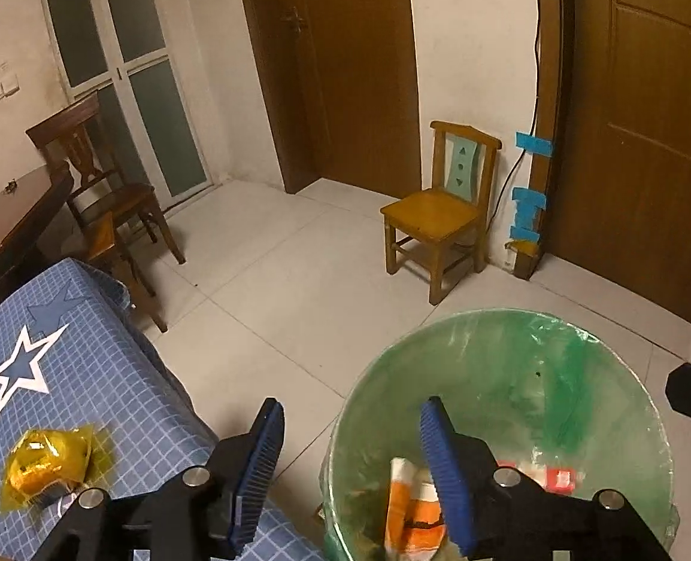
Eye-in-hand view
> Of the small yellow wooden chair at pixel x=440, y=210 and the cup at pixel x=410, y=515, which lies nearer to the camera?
Comparing how far the small yellow wooden chair at pixel x=440, y=210 and the cup at pixel x=410, y=515 are from the camera, the nearer is the cup.
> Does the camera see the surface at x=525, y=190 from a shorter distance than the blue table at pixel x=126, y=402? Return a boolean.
False
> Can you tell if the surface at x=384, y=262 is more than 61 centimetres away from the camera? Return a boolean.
True
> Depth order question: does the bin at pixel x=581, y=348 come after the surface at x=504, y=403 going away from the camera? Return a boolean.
False
